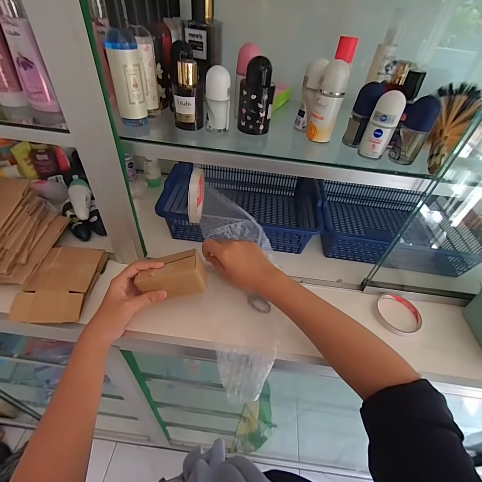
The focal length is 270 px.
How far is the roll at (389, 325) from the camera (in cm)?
49.8
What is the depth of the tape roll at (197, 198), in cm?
43.2
